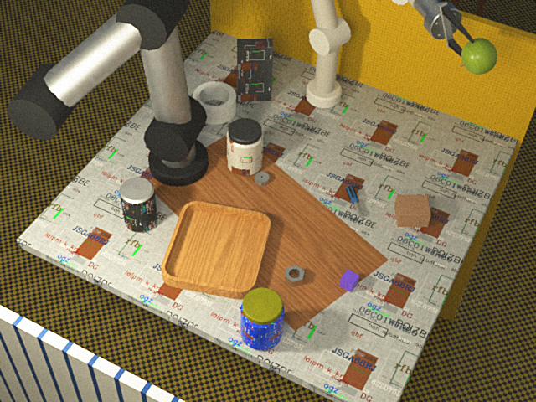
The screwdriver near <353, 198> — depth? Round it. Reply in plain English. About 183 cm from the camera.
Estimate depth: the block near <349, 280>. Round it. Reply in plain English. It's roughly 167 cm from the lens.
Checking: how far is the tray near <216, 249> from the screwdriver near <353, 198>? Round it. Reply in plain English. About 34 cm apart.
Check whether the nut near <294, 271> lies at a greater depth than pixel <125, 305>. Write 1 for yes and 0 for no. 0
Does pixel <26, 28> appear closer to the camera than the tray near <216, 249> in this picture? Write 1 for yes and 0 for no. 0
